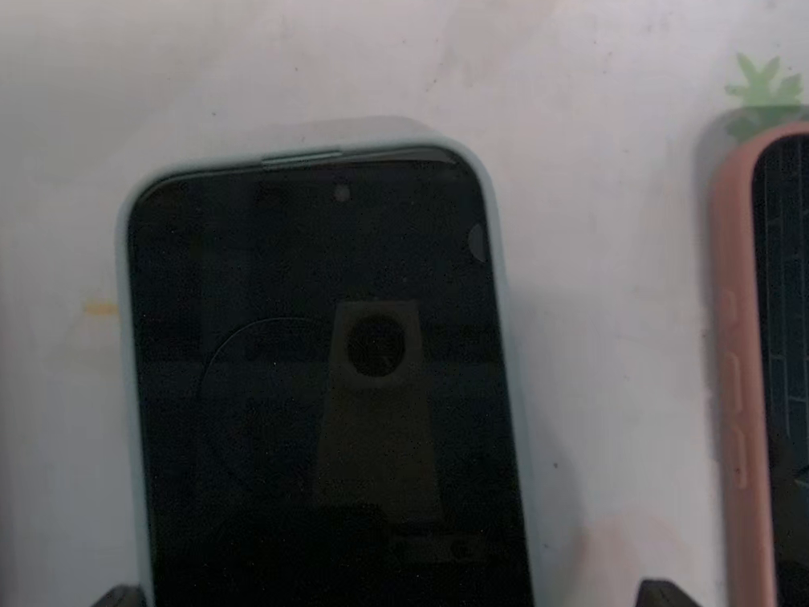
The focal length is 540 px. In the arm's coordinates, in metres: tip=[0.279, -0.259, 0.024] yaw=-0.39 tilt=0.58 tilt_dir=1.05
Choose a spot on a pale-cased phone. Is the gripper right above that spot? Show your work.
Pale-cased phone: pixel (322, 397)
Where the gripper would land: (387, 578)
Error right in the picture ≈ -0.012 m
Error up in the picture ≈ 0.032 m
Picture right, in the arm's axes = (cos(yaw), sin(yaw)) = (cos(-0.39), sin(-0.39)) = (0.925, -0.380)
Picture up, in the arm's axes = (-sin(yaw), cos(yaw)) = (0.380, 0.925)
Move = error right × picture right + error up × picture up = -0.012 × (0.925, -0.380) + 0.032 × (0.380, 0.925) = (0.001, 0.034) m
Goal = tip + move = (0.279, -0.259) + (0.001, 0.034) = (0.280, -0.225) m
Distance to move = √(0.001² + 0.034²) = 0.034 m
Lined up (within 0.02 m)? 0.034 ≥ 0.02, so no
